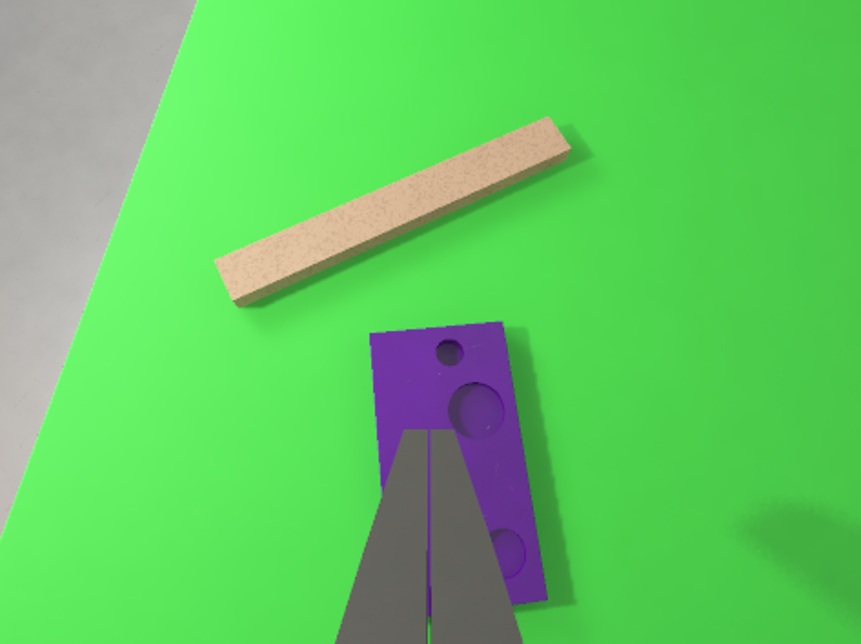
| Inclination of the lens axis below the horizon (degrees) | 72 |
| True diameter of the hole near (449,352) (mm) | 14 |
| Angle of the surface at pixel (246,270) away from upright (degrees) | 90 |
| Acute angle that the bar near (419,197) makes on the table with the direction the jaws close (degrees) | 28 |
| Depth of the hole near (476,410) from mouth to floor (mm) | 5 |
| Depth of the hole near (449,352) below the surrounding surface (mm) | 8 |
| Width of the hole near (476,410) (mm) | 27 |
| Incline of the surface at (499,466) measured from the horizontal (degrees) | 0 |
